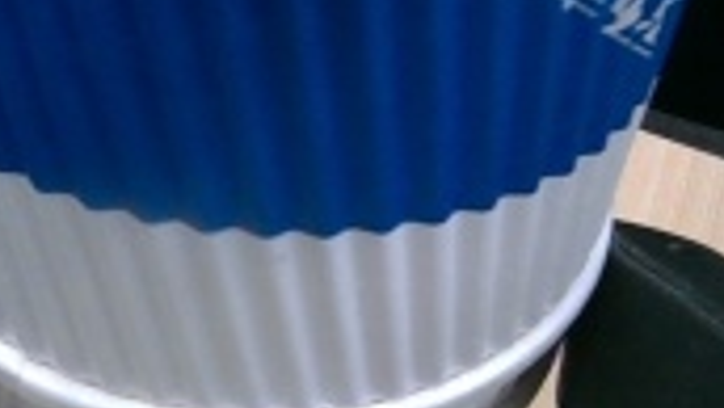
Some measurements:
**Question:** Estimate the true distance between pixel column 14, row 288 and pixel column 351, row 216.
**Answer:** 1.0 inches

**Question:** How far is pixel column 616, row 27 from pixel column 48, row 372?
**Answer:** 1.9 inches

**Question:** Give me the depth of pixel column 250, row 279.
**Answer:** 2.5 inches

**Question:** How far from the camera would you say pixel column 578, row 225 is?
**Answer:** 3.0 inches

**Question:** Pixel column 414, row 237 and pixel column 578, row 225: distance?
**Answer:** 0.7 inches

**Question:** How far from the camera would you say pixel column 414, row 237 is?
**Answer:** 2.5 inches

